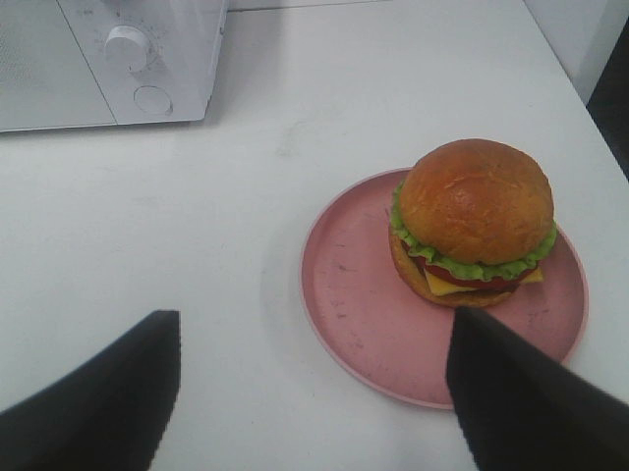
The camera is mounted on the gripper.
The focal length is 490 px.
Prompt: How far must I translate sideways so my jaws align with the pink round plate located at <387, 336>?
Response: 5.7 cm right

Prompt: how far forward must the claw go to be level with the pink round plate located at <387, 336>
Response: 20.0 cm

